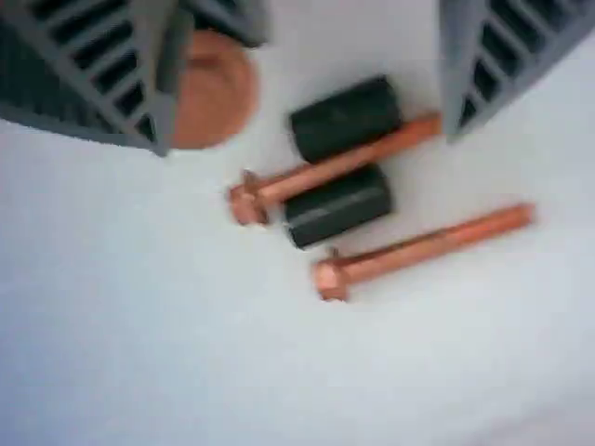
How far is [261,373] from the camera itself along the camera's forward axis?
10.68 inches

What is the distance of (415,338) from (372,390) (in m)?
0.044

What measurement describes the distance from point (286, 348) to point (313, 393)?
3.2cm

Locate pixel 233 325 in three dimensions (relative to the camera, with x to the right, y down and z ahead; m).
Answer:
(-0.042, 0.068, 0.276)

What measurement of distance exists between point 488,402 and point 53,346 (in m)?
0.279

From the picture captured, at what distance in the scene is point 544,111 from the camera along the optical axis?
31.4 cm

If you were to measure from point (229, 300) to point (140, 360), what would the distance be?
65mm

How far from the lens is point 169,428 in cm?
25.7

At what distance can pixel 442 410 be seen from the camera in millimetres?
267

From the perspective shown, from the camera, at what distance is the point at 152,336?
27.1cm

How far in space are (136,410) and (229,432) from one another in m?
0.059

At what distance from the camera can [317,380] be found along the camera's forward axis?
0.269 m

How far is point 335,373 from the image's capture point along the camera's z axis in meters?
0.271

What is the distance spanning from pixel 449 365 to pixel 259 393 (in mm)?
124

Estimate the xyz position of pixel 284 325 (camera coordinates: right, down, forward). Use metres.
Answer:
(-0.008, 0.068, 0.278)

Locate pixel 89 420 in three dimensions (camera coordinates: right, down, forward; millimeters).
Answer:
(-126, 120, 256)

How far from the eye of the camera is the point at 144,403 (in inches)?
10.25

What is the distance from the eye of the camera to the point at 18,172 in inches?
11.51
